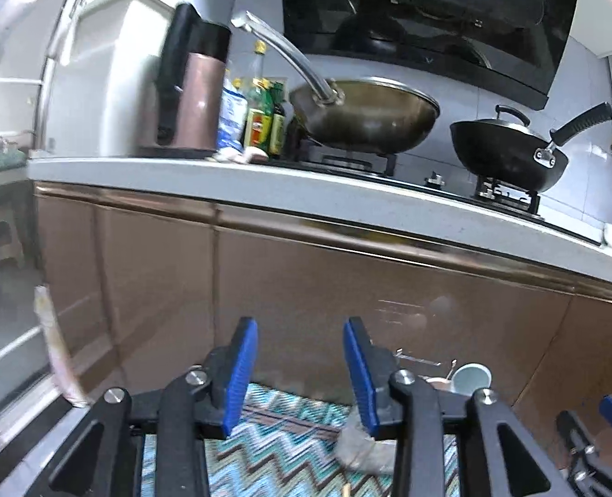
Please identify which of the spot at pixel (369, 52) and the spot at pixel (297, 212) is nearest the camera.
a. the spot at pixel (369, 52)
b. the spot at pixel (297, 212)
b

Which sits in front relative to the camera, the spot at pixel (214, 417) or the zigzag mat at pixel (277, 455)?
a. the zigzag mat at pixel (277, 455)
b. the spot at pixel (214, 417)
b

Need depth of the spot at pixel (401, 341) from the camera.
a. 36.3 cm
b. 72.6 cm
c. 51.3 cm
a

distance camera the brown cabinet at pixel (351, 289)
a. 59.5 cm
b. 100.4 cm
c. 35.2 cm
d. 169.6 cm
c

